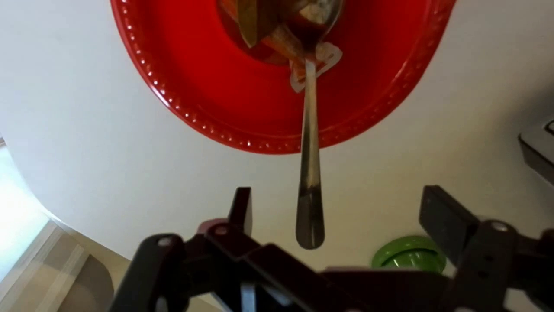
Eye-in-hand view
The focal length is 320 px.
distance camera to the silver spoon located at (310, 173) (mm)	158
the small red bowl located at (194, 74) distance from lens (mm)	160
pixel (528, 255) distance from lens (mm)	110
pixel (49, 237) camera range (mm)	748
